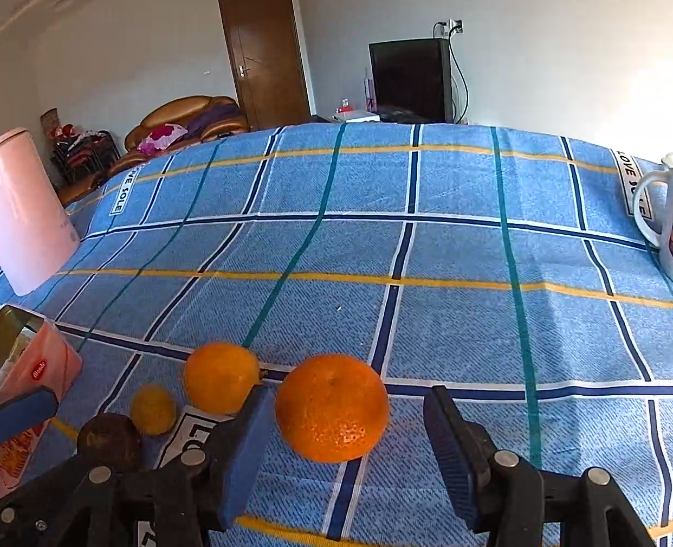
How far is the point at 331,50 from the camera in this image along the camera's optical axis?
283.5 centimetres

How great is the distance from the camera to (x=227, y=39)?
10.561 ft

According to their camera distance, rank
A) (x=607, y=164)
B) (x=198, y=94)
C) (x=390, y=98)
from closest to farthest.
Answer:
(x=607, y=164) → (x=390, y=98) → (x=198, y=94)

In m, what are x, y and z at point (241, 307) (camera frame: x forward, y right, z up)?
(0.215, -0.063, -0.022)

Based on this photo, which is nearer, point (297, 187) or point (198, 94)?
point (297, 187)

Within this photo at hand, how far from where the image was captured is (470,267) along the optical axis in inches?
8.35

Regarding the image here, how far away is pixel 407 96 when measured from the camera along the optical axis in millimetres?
1566

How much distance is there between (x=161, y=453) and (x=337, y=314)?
5.06 inches

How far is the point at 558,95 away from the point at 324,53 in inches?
115.19

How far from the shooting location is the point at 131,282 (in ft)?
0.871

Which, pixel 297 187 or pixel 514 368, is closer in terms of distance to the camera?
pixel 514 368

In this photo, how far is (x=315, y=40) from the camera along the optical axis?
3.142 metres

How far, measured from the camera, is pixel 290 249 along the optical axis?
26.3 cm

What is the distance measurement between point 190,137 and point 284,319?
11.197 feet

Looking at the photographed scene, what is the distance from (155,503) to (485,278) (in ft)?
0.682

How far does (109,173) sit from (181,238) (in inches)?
137.31

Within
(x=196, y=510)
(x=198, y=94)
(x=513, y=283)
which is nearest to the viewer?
(x=196, y=510)

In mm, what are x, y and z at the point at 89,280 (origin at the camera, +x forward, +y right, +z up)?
(289, -267, 0)

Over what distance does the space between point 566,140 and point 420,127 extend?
6.11 inches

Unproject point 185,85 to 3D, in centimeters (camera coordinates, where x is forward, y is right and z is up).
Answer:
(330.9, -184.7, 233.7)

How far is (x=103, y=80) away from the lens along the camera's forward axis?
280.7cm

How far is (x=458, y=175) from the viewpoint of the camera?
27.5 centimetres
